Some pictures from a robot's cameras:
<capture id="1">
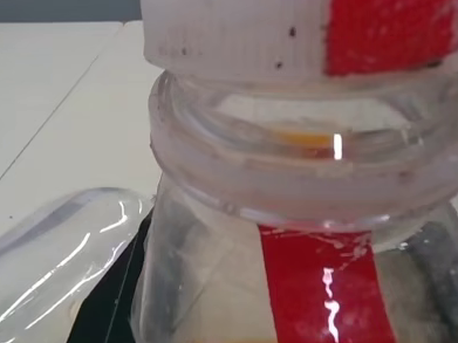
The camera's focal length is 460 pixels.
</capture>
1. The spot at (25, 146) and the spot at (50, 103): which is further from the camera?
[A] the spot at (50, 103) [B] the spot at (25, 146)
A
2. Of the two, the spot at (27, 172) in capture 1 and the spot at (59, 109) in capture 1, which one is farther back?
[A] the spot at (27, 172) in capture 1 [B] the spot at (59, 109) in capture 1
B
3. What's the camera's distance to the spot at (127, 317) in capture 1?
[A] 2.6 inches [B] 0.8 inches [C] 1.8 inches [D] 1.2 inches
A
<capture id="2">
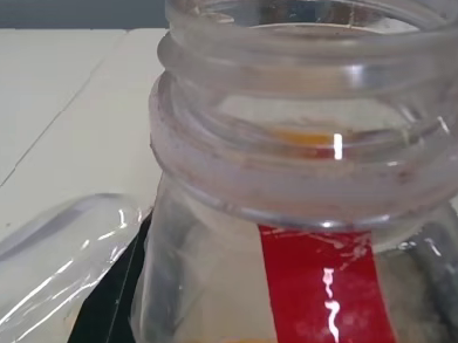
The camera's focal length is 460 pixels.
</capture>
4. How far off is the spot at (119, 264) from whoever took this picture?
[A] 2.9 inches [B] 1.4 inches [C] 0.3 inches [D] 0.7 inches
A
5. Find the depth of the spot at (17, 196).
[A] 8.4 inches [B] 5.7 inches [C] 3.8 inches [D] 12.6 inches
D
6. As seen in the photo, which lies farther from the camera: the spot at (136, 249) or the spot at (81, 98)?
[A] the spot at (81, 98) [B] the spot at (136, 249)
A
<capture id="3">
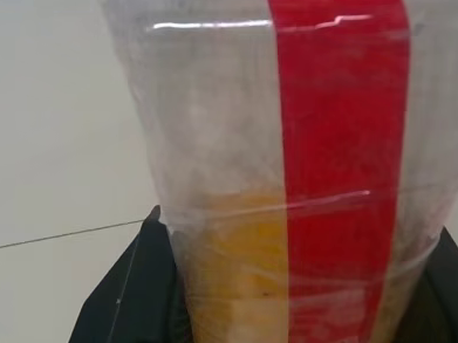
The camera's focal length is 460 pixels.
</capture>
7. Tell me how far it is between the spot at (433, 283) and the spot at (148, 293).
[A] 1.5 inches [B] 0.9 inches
A
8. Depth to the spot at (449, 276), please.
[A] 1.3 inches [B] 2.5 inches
B
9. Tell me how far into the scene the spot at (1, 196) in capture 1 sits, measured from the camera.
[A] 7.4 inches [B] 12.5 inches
B
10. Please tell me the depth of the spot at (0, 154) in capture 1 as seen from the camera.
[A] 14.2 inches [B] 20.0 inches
A
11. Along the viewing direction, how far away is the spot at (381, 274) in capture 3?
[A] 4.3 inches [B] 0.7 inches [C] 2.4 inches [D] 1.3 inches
C
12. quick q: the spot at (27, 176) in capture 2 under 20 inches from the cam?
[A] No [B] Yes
B
